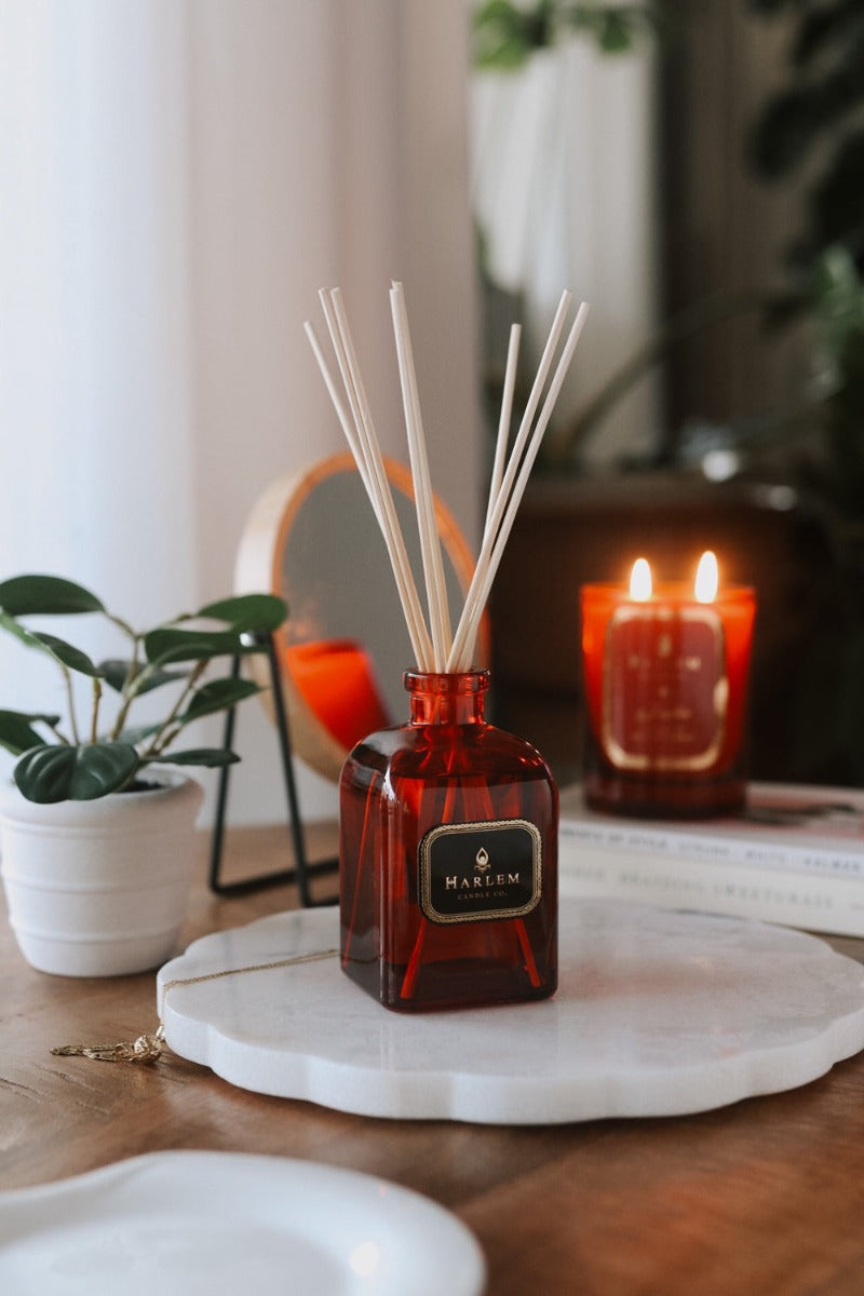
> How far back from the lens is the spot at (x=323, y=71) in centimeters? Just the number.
108.8
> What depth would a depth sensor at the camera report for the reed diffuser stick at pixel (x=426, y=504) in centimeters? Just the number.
74.2
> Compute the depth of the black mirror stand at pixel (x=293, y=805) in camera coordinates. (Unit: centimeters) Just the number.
90.3
